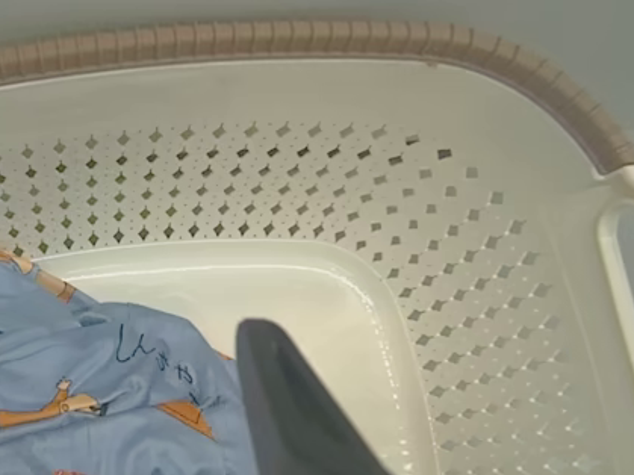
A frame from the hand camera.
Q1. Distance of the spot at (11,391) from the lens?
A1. 24 cm

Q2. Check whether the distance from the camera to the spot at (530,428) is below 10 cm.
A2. no

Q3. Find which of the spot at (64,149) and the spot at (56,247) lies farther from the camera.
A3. the spot at (56,247)

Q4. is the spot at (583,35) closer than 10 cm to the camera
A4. no

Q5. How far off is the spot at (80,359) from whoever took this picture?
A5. 26 cm

